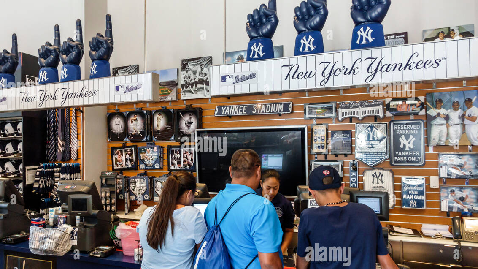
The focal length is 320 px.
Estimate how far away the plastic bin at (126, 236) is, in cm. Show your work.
Edges: (129, 221), (129, 255)
Actual size ~ 30.7 cm
Size in pixels = 255 - 221 = 34 px
Distance from the camera = focal length * actual size / size in pixels = 320 * 30.7 / 34 = 288.9 cm
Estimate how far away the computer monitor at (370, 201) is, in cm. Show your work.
Edges: (350, 201), (388, 201)
Actual size ~ 31.2 cm
Size in pixels = 388 - 350 = 38 px
Distance from the camera = focal length * actual size / size in pixels = 320 * 31.2 / 38 = 262.7 cm
